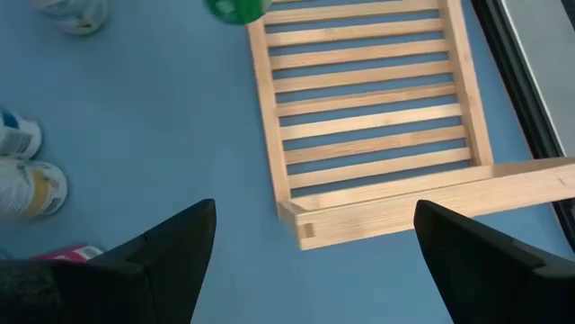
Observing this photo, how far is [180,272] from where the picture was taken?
77mm

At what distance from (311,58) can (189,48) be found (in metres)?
0.138

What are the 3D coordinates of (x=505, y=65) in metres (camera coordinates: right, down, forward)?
(0.269, -0.124, 0.365)

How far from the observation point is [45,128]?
0.300 meters

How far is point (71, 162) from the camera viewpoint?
0.984ft

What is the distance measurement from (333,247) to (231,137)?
0.165 metres

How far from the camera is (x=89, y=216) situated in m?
0.296

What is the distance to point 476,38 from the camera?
0.370 metres

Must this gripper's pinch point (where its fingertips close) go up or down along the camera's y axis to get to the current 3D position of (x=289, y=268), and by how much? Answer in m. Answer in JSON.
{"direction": "down", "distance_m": 0.094}

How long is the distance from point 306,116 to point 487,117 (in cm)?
22.8

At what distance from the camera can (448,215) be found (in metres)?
0.089

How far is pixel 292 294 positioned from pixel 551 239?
31.8 cm

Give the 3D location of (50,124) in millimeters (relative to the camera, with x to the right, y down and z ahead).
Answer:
(-252, -41, 301)

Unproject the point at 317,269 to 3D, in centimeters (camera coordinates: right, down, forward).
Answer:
(2.8, 11.4, 31.5)

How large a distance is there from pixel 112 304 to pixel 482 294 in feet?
0.275

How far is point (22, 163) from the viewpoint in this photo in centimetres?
25.2

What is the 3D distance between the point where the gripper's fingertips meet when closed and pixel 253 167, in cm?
21.7

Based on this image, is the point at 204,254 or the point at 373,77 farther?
the point at 373,77

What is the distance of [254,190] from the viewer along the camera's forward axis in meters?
0.317

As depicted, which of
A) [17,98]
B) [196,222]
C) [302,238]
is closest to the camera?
[196,222]

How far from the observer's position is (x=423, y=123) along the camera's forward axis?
34.6cm

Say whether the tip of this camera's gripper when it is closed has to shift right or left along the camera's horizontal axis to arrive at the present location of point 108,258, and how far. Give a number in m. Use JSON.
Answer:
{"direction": "left", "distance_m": 0.051}

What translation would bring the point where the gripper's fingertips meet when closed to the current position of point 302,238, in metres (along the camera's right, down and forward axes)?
(-0.005, 0.021, 0.044)

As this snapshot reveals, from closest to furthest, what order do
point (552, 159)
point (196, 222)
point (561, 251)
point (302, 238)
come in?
1. point (196, 222)
2. point (302, 238)
3. point (552, 159)
4. point (561, 251)

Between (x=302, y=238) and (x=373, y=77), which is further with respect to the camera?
(x=373, y=77)

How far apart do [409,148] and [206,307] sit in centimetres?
28.3
